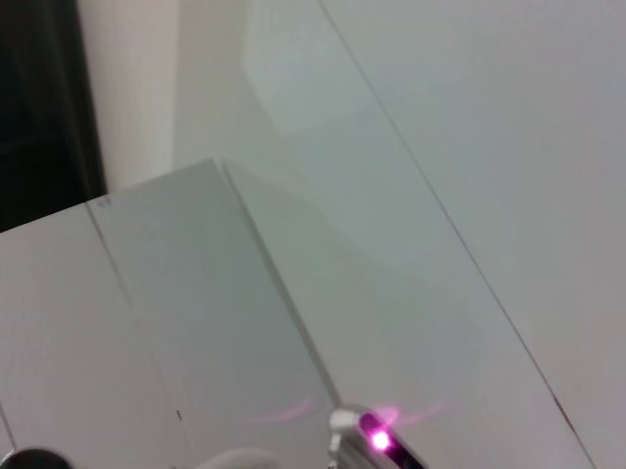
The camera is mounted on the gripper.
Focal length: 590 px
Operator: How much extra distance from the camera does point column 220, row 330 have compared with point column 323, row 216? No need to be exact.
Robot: 0.3 meters
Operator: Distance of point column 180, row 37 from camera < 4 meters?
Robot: yes
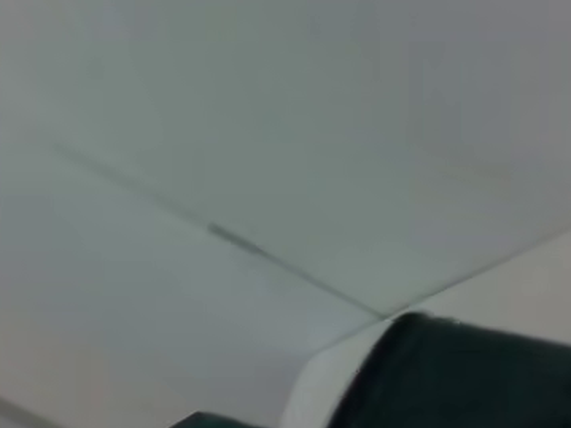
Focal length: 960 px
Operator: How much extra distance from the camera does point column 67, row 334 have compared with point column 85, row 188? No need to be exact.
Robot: 0.3 meters
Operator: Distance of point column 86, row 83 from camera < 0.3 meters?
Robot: no
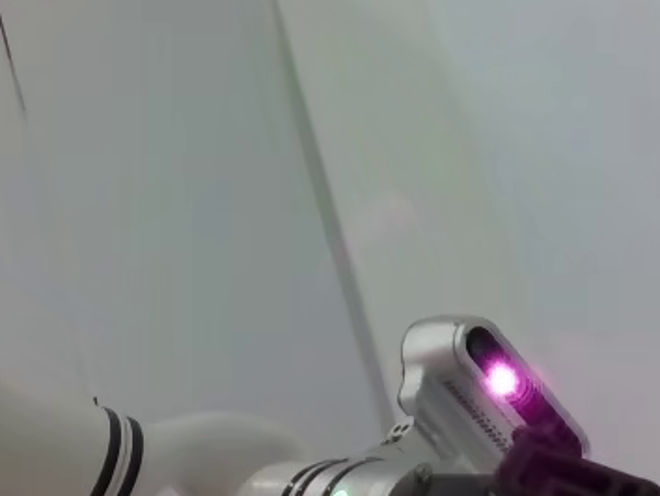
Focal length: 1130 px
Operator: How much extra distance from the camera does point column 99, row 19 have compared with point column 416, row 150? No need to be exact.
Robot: 0.3 meters
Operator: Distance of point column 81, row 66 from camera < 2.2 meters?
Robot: yes
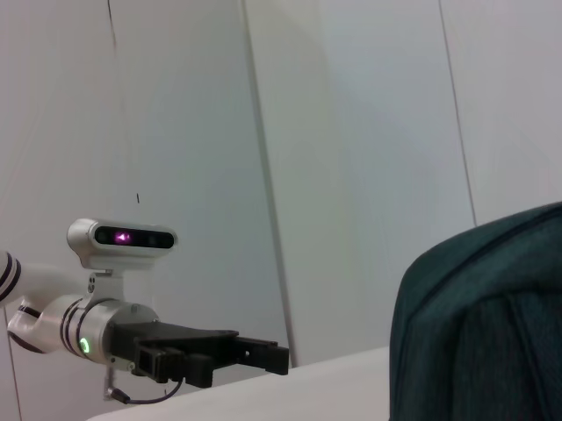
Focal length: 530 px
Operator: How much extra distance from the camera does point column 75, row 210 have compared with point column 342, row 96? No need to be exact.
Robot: 0.3 meters
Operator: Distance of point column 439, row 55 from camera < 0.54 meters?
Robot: no
